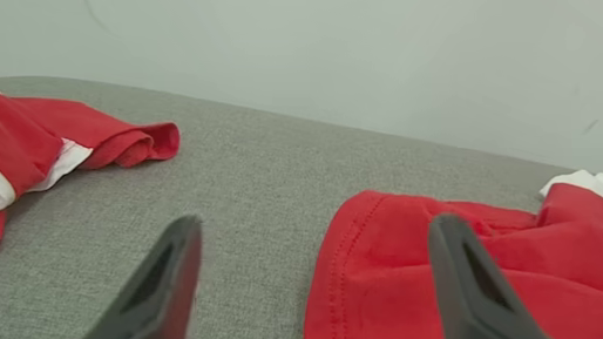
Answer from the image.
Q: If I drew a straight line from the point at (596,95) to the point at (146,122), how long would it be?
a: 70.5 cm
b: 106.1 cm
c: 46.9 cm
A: c
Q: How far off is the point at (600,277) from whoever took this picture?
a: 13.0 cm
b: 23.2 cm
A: b
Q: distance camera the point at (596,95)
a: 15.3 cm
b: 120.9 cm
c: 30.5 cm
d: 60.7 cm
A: d
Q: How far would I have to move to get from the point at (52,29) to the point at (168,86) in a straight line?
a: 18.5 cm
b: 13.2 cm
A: b
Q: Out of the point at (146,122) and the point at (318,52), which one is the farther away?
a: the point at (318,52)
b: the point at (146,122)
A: a
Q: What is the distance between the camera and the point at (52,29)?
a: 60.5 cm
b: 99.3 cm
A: a
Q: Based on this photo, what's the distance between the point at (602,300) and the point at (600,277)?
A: 1.4 cm
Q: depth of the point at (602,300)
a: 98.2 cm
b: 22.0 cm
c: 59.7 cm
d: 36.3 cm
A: b
